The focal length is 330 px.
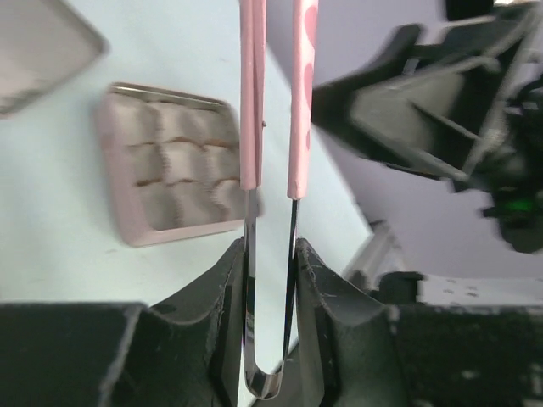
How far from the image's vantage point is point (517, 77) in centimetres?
18.3

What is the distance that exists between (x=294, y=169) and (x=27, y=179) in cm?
32.9

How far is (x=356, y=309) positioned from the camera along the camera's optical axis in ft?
0.239

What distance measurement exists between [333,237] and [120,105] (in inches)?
17.21

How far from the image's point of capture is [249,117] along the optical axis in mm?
113

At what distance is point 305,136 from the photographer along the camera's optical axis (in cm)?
11.0

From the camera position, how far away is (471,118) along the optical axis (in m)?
0.187

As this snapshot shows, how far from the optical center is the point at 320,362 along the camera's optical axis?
0.207 ft

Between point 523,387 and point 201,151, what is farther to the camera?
point 201,151

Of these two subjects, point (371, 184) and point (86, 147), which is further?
point (371, 184)

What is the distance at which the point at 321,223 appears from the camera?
64.6 cm

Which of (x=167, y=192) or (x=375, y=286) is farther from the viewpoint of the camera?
(x=375, y=286)

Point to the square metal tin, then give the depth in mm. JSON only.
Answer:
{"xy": [174, 174], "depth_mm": 408}

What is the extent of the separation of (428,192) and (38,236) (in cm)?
72.4

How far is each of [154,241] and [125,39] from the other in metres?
0.306

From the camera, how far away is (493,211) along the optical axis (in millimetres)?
283

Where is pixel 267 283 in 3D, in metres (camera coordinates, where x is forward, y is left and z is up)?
(0.496, 0.010, -0.116)

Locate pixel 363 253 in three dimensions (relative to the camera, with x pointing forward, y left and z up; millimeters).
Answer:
(711, -191, -103)
